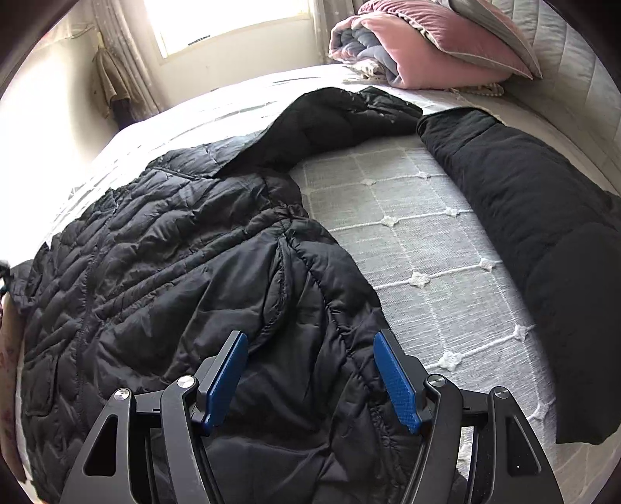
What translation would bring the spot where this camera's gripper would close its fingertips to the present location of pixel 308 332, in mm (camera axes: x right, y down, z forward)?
(-2, 0, 15)

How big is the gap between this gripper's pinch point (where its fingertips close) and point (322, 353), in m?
0.016

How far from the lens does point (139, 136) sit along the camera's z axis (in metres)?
0.737

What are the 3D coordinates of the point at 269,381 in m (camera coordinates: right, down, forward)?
(-0.024, 0.064, 0.132)

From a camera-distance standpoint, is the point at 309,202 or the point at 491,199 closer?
the point at 491,199

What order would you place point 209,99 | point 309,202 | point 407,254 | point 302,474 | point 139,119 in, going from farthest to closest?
point 139,119 > point 209,99 > point 309,202 > point 407,254 > point 302,474

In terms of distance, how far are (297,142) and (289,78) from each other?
814mm

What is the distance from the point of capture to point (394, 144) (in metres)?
0.312

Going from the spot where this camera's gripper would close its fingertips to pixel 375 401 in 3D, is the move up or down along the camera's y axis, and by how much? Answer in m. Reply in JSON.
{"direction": "down", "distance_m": 0.034}

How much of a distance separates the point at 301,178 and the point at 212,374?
0.854 feet

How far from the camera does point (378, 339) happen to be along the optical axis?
0.111 meters

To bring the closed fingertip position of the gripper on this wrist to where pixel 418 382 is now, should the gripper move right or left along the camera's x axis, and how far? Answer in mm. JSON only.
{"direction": "right", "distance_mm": 38}

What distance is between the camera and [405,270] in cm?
19.1

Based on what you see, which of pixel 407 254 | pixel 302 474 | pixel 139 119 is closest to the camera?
pixel 302 474

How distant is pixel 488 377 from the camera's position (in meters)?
0.128

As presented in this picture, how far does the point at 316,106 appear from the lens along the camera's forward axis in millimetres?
280

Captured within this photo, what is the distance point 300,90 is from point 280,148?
518 millimetres

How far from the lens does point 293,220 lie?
20.6 centimetres

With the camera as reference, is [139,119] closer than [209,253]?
No

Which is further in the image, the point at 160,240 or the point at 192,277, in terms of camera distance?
the point at 160,240

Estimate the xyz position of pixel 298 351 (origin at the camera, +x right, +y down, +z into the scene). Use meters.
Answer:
(-0.007, 0.046, 0.139)

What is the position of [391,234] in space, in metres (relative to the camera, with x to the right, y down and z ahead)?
(0.076, -0.036, 0.214)

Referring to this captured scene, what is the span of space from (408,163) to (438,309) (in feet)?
0.689

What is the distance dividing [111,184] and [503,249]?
31.57 inches

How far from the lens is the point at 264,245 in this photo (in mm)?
176

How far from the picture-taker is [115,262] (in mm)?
217

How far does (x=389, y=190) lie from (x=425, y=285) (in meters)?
0.126
